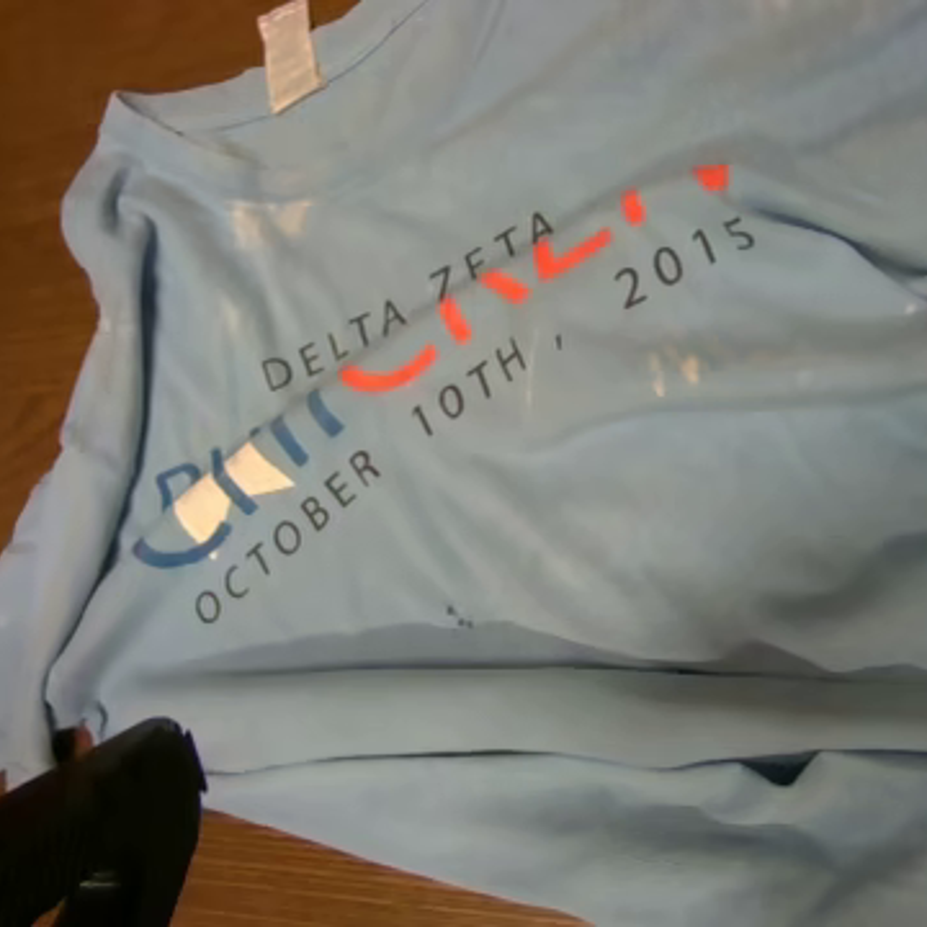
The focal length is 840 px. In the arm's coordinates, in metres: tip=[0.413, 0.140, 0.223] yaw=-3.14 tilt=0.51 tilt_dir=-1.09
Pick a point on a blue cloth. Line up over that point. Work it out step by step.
Blue cloth: pixel (580, 526)
Going straight down, the gripper lands at: (740, 563)
Gap right in the picture: about -0.064 m
Gap up in the picture: about 0.013 m
Picture right, in the arm's axes = (cos(yaw), sin(yaw)) = (cos(-3.14), sin(-3.14)) = (-1.000, -0.002)
Picture up, in the arm's axes = (-sin(yaw), cos(yaw)) = (0.002, -1.000)
Move = gap right * picture right + gap up * picture up = -0.064 * (-1.000, -0.002) + 0.013 * (0.002, -1.000) = (0.064, -0.013) m
New position = tip + move = (0.413, 0.140) + (0.064, -0.013) = (0.477, 0.127) m
Distance to move = sqrt(0.064^2 + (-0.013)^2) = 0.065 m
Already lined up (within 0.02 m)? 0.065 >= 0.02, so no
